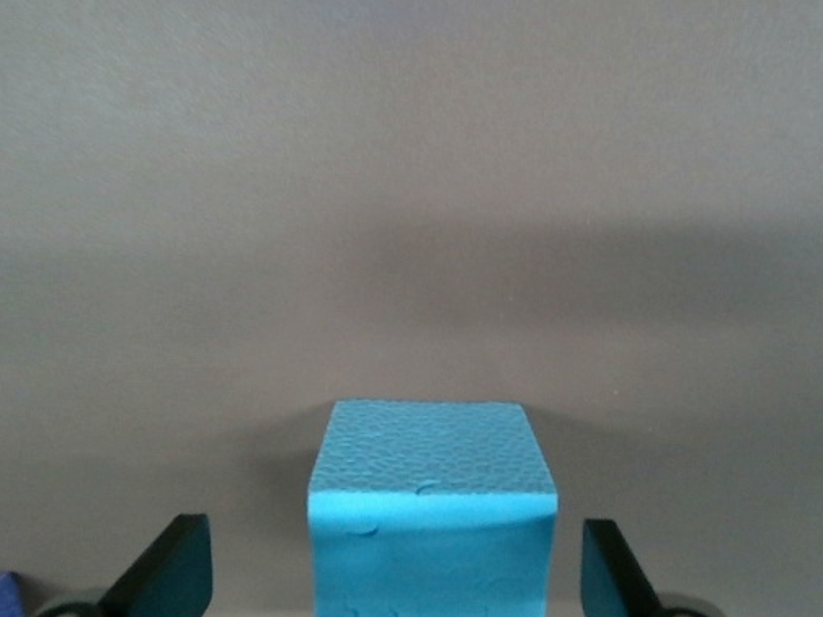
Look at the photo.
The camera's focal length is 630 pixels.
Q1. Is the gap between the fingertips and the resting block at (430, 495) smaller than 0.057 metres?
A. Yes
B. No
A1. A

